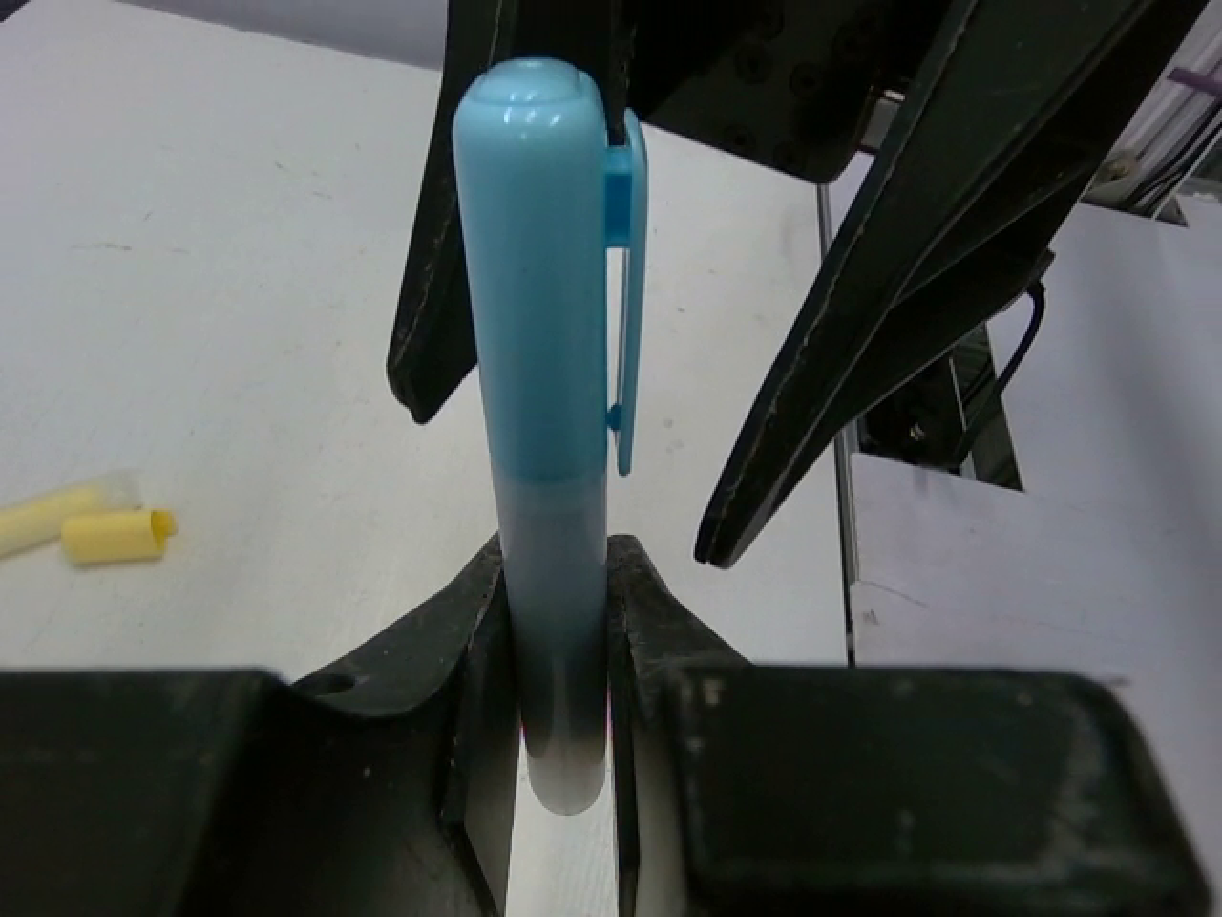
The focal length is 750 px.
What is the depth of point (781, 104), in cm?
13.2
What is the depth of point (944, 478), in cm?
47.0
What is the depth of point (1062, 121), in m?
0.10
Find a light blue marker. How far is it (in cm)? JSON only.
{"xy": [548, 195], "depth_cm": 6.8}
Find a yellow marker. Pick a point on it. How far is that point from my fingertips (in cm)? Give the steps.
Where the fingertips would meet: pixel (569, 550), depth ≈ 14.9 cm
Yellow marker: pixel (100, 535), depth ≈ 34.6 cm
Ahead = object depth − fingertip depth = 34.6 − 14.9 = 19.7 cm
Right of the fingertips ≈ -22.6 cm
Down from the fingertips ≈ 1.6 cm
Straight-line distance = √(ahead² + right² + down²) = √(19.7² + (-22.6)² + 1.6²) = 30.0 cm
